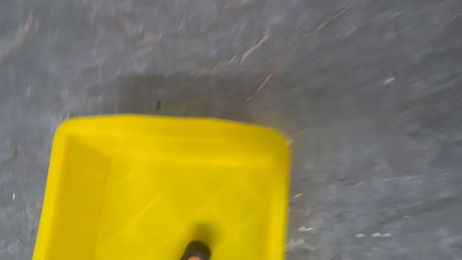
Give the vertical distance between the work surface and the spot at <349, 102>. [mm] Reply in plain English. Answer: Relative to the work surface, the height of the spot at <349, 102> is 0 mm.
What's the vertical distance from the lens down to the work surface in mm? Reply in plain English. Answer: The camera is 270 mm above the work surface.
